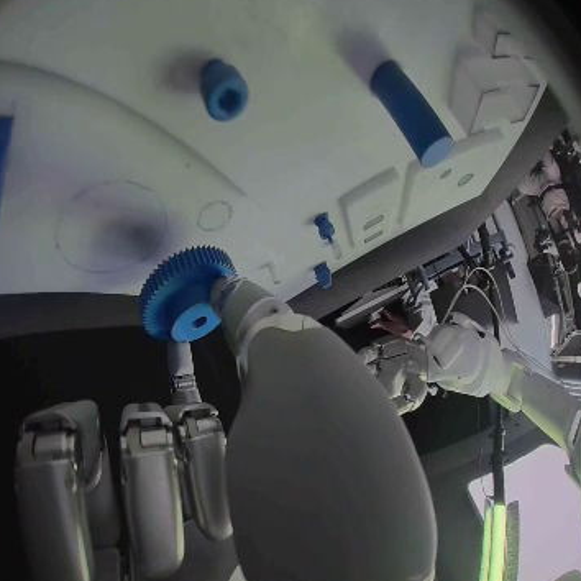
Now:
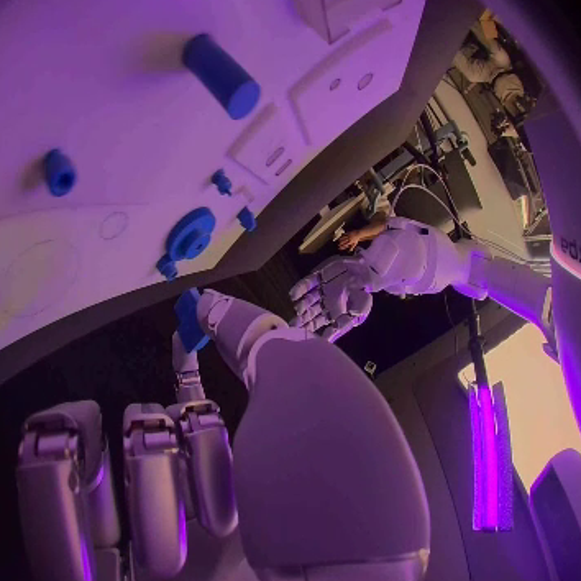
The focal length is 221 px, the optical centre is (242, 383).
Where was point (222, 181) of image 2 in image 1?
[325, 225]
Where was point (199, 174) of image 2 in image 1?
[308, 209]
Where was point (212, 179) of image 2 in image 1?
[316, 220]
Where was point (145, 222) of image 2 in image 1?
[243, 231]
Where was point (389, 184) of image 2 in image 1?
[433, 282]
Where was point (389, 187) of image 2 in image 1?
[433, 285]
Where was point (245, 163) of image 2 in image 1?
[350, 217]
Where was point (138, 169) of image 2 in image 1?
[276, 164]
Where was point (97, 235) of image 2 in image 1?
[195, 217]
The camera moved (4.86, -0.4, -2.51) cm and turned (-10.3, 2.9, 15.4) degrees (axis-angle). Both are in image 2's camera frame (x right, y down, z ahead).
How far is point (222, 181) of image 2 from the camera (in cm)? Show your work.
Match in image 1: (325, 225)
Lens distortion: too large to triangulate
Estimated depth ≈ 17.1 cm
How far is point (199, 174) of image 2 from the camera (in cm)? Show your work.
Match in image 1: (308, 209)
Lens distortion: too large to triangulate
Estimated depth ≈ 15.5 cm
